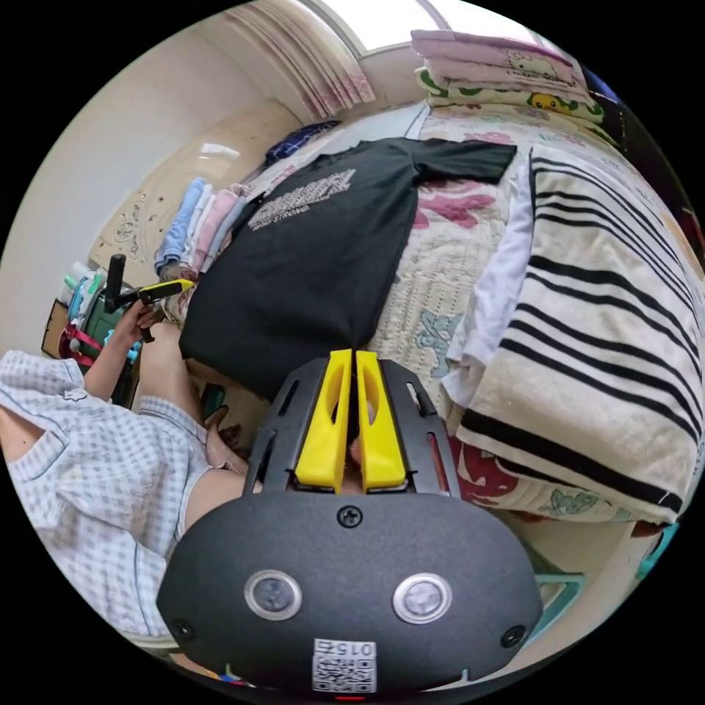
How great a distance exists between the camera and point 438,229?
11.28 inches

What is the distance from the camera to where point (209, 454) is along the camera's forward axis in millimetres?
579

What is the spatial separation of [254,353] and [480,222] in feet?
1.46

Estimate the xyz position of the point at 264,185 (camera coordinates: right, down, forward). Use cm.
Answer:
(-52.3, -105.5, 94.4)

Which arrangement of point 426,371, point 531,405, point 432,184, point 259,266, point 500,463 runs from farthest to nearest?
point 259,266 > point 432,184 > point 426,371 > point 500,463 > point 531,405

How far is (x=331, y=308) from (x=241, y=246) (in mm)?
511

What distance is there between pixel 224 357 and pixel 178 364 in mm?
464

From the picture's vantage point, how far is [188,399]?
625mm

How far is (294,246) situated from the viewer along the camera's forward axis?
1.309 ft

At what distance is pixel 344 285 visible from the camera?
0.30m

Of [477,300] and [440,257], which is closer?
[477,300]

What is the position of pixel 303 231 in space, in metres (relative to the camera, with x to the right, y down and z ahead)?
(-0.102, -0.282, 0.408)

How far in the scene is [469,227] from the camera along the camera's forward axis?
0.858 feet

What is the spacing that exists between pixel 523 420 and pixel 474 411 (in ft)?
0.14

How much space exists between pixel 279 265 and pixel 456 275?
34.1 cm

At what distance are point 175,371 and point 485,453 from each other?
0.91m

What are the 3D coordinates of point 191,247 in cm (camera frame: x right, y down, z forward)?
(-63.1, -43.9, 61.4)

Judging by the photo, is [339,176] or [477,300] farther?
[339,176]

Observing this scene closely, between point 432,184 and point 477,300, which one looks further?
point 432,184

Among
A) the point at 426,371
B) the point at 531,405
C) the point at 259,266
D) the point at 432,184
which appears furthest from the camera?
the point at 259,266

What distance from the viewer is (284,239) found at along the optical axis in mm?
435

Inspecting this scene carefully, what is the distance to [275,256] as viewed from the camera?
1.387 ft

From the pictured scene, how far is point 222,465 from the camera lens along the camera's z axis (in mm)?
537
